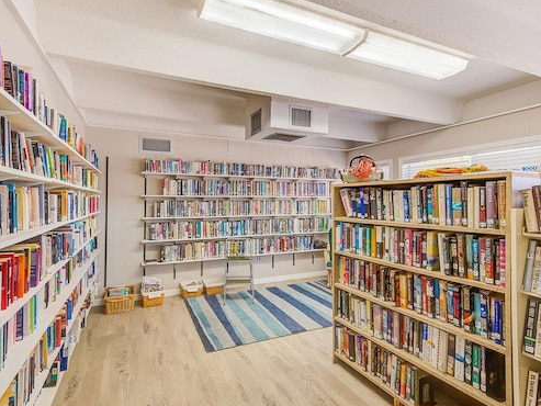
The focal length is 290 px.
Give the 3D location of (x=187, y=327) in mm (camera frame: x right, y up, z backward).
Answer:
(-947, -1409, -3187)

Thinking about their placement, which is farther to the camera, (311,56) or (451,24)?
(311,56)

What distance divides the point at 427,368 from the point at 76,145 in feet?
10.4

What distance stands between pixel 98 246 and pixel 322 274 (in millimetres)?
3775

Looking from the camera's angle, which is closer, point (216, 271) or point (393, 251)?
point (393, 251)

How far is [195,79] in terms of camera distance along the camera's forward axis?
2.33m

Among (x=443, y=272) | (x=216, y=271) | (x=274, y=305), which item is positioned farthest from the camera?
(x=216, y=271)

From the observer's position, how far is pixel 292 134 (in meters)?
3.64

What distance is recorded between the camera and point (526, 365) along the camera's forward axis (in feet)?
4.74

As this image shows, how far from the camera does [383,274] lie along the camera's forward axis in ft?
6.94

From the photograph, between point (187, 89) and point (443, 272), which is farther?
point (187, 89)

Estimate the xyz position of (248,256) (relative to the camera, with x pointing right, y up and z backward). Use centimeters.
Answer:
(-36, -85, -457)

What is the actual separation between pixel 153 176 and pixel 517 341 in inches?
163

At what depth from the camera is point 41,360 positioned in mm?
1597

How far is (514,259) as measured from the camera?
1.43 meters

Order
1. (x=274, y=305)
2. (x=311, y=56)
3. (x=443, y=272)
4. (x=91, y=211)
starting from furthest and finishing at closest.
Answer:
(x=274, y=305)
(x=91, y=211)
(x=311, y=56)
(x=443, y=272)

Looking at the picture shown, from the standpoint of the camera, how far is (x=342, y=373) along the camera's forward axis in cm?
239

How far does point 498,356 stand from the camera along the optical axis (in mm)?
1587

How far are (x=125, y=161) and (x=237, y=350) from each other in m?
2.96

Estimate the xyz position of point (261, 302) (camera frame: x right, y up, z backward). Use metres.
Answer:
(-0.13, -1.40, -4.01)

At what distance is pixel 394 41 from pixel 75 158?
281 centimetres

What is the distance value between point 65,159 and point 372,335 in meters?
2.70

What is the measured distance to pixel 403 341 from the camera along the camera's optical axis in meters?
1.99
